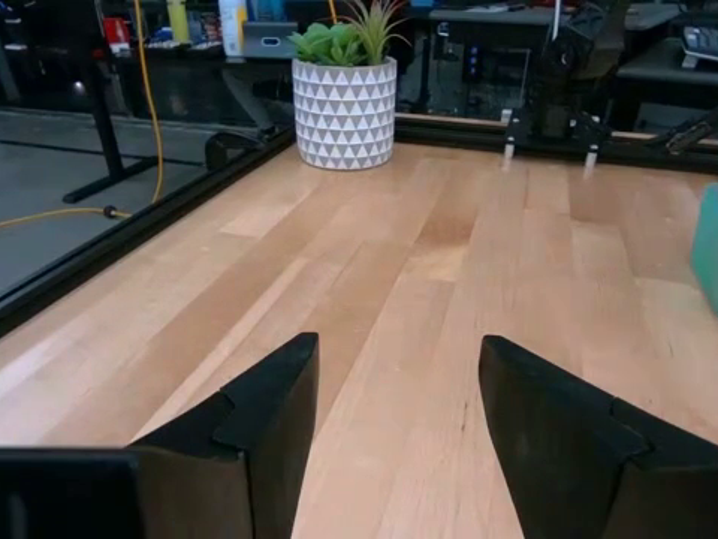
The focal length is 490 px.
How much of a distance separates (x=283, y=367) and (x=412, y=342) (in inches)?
10.12

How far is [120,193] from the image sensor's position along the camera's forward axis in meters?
2.543

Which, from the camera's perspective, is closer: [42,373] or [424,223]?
[42,373]

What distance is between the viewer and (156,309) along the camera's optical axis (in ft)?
1.206

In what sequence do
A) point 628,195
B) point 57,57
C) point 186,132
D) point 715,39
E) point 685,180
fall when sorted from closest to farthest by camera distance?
point 628,195 < point 685,180 < point 715,39 < point 57,57 < point 186,132

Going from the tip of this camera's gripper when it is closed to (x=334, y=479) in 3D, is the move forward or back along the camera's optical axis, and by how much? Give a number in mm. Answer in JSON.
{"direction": "forward", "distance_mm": 132}

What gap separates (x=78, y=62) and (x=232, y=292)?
236.6 cm

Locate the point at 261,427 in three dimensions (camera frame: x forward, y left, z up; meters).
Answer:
(0.065, 0.013, -0.021)

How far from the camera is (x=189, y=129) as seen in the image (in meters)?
3.570

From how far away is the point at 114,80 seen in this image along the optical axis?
3501mm

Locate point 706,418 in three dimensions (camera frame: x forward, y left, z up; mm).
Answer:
(276, -201, -86)

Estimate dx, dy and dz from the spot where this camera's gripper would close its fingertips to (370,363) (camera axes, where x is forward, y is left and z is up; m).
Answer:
(0.207, 0.003, -0.041)

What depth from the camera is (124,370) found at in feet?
1.012

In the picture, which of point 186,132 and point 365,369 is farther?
point 186,132

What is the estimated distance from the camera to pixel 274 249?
44.9 cm

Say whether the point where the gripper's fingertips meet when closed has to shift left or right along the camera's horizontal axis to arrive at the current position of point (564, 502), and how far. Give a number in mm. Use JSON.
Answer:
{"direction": "right", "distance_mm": 20}

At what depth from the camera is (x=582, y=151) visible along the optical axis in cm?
65.5

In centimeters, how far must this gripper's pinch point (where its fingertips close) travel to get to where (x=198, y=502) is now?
6.9

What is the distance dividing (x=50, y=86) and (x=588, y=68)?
4106mm

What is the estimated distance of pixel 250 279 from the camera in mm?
405

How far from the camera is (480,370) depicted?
10.5cm

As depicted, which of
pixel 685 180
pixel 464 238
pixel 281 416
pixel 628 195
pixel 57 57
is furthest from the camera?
pixel 57 57

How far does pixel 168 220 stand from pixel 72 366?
0.697 feet

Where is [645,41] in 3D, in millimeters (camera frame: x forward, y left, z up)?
(1060, -630, 502)

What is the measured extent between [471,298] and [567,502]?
1.041 ft

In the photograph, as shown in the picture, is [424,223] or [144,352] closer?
[144,352]

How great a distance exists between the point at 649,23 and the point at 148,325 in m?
1.193
